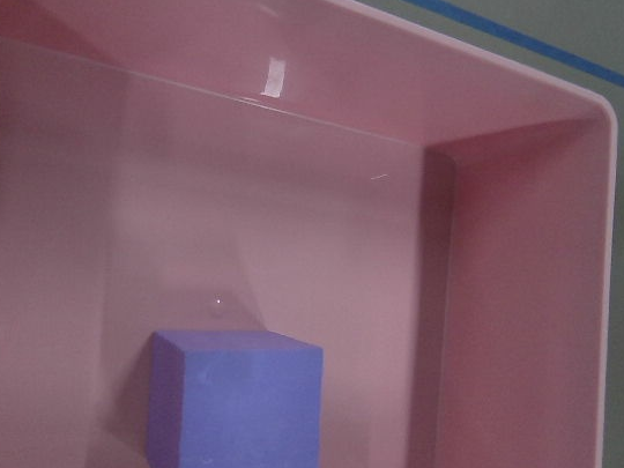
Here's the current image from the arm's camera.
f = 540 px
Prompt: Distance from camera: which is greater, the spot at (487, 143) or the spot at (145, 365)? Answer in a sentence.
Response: Of the spot at (487, 143) and the spot at (145, 365), the one sitting further away is the spot at (487, 143).

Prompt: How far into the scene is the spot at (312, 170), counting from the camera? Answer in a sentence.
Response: Seen from the camera, the spot at (312, 170) lies at a depth of 301 mm.

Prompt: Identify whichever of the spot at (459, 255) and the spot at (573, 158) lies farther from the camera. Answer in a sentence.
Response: Of the spot at (459, 255) and the spot at (573, 158), the more distant from the viewpoint is the spot at (459, 255).

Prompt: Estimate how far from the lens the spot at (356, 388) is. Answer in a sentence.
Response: From the viewpoint of this photo, the spot at (356, 388) is 306 mm away.

